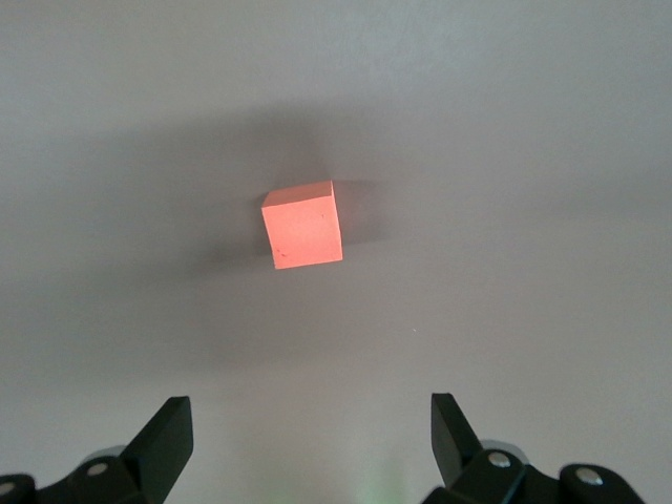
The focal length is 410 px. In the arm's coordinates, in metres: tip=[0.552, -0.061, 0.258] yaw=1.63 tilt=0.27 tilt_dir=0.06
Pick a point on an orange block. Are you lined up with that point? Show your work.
Orange block: at (299, 214)
Going straight down, the gripper lands at: (323, 232)
Offset right in the picture ≈ -0.020 m
Offset up in the picture ≈ 0.017 m
Picture right, in the arm's axes = (cos(yaw), sin(yaw)) = (cos(1.63), sin(1.63)) = (-0.059, 0.998)
Picture up, in the arm's axes = (-sin(yaw), cos(yaw)) = (-0.998, -0.059)
Move = offset right · picture right + offset up · picture up = -0.020 · (-0.059, 0.998) + 0.017 · (-0.998, -0.059) = (-0.016, -0.021) m
New position = tip + move = (0.552, -0.061) + (-0.016, -0.021) = (0.536, -0.082) m
Length of the move = √((-0.016)² + (-0.021)²) = 0.026 m
Lined up (within 0.02 m)? 0.026 ≥ 0.02, so no
